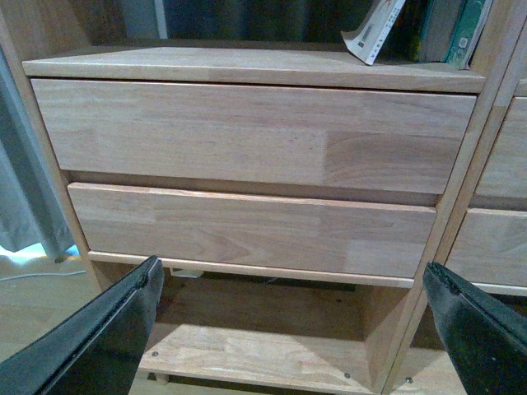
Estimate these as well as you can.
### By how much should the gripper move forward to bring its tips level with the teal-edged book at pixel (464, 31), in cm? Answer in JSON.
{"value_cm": 37.2}

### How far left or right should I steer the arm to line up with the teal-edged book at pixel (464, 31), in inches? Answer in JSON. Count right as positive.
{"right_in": 9.4}

